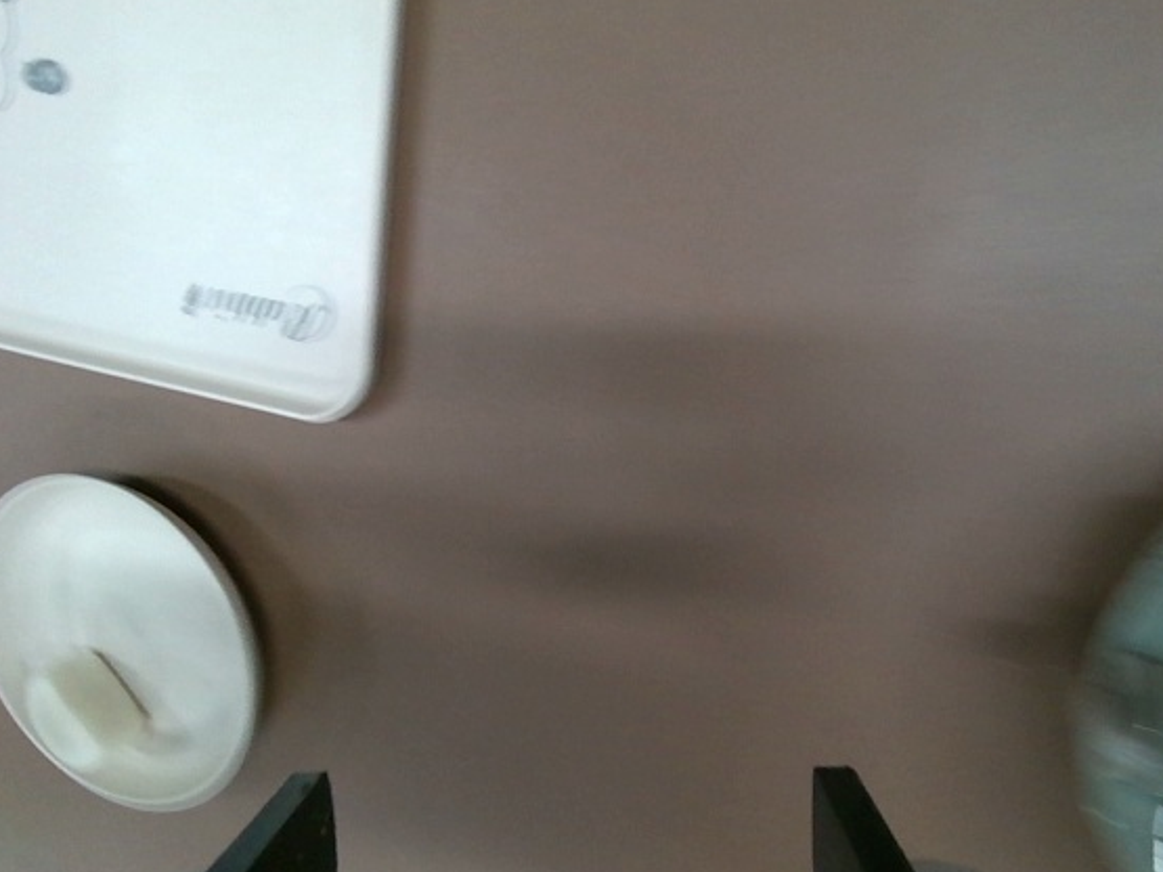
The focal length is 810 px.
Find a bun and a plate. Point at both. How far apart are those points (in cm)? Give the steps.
Bun: pixel (95, 701), depth ≈ 47.7 cm
Plate: pixel (160, 611), depth ≈ 45.6 cm
Gap in the image plane ≈ 7.7 cm
Depth gap = 47.7 - 45.6 = 2.1 cm
Total distance = sqrt(gap in the image plane^2 + depth gap^2) = sqrt(7.7^2 + 2.1^2) = 8.0 cm
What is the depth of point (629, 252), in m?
0.337
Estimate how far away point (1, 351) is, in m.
0.457
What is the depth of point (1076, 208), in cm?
28.6
